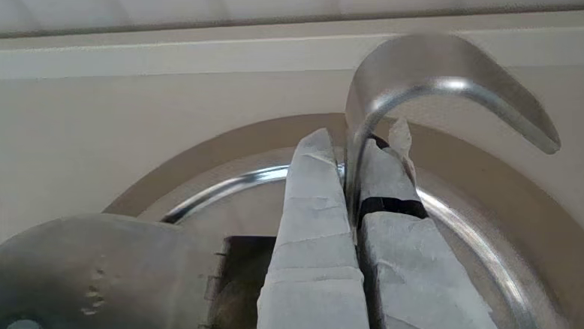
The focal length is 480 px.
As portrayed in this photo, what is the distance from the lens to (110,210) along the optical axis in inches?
11.87

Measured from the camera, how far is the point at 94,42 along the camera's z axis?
35.8 cm

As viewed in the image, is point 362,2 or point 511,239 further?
point 362,2

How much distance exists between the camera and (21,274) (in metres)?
0.238

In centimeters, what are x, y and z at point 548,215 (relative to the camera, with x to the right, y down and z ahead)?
(13.2, 2.6, 24.4)

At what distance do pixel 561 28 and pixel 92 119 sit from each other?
1.030ft

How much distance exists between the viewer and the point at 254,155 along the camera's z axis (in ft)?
0.977

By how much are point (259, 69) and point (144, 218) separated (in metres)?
0.129

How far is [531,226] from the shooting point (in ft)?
0.794

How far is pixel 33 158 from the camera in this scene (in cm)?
34.9

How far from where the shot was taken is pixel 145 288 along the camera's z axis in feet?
0.809

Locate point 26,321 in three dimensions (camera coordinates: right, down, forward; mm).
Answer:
(-123, 73, 226)

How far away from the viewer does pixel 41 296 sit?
23.4 centimetres

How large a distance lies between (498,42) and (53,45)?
0.314m

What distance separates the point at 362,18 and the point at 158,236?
7.40 inches

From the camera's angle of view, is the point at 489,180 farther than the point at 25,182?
No

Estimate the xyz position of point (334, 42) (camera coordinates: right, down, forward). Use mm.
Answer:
(28, -79, 312)

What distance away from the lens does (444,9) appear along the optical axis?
30.1 centimetres

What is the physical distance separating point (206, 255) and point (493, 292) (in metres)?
0.148

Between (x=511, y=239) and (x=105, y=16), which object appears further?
(x=105, y=16)

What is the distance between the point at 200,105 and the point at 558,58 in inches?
9.11
